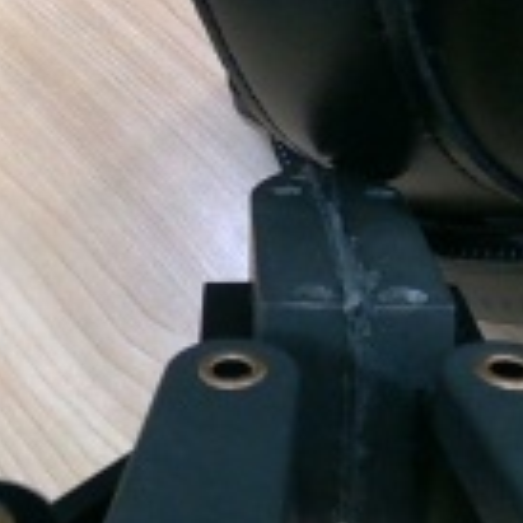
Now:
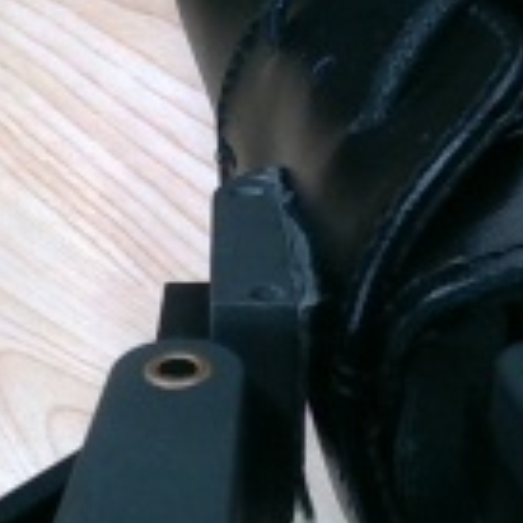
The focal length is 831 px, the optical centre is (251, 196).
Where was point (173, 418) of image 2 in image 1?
on the gripper
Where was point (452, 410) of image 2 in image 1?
on the gripper
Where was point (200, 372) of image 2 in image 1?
on the gripper
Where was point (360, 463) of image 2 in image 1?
on the gripper
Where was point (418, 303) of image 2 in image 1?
moved
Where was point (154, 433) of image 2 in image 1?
on the gripper
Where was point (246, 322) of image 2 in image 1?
on the gripper
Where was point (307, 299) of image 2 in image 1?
on the gripper
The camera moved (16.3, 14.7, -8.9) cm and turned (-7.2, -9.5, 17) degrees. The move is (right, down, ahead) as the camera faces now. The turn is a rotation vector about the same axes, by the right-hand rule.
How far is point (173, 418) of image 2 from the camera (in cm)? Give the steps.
Match in image 1: it moves with the camera, so can't triangulate
Depth by eye ~ 6.7 cm
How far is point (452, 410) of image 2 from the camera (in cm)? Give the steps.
Match in image 1: it moves with the camera, so can't triangulate
Depth by eye ~ 8.3 cm
